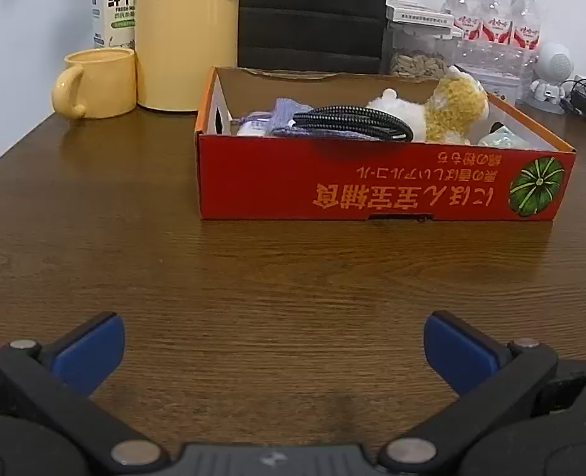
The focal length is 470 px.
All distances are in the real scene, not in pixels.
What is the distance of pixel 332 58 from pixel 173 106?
0.266 meters

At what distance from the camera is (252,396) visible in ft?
0.741

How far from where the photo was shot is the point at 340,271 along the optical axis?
318mm

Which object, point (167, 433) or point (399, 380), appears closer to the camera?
point (167, 433)

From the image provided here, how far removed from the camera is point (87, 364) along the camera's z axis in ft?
0.371

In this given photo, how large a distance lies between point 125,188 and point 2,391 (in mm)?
340

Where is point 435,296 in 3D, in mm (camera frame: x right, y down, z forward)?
(94, 40, 301)

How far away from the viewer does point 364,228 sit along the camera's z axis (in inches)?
14.43

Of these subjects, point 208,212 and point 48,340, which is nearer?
point 48,340

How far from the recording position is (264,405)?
8.71 inches

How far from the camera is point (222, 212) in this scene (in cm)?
35.8

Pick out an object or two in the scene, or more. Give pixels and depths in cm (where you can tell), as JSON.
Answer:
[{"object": "coiled black cable", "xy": [351, 122]}, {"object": "purple pouch", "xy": [278, 113], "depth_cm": 41.7}, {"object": "red cardboard box", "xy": [379, 188], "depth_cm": 35.8}, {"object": "plush alpaca", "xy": [442, 106], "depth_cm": 45.0}, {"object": "yellow mug", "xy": [99, 81], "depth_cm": 52.6}]

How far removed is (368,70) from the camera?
2.284ft

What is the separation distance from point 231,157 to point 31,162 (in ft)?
0.830

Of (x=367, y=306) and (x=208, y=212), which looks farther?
(x=208, y=212)

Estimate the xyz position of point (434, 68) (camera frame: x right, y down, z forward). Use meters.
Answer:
(0.225, -0.262, 0.683)

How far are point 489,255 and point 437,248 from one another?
0.043 meters

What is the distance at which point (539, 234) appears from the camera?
1.242 ft
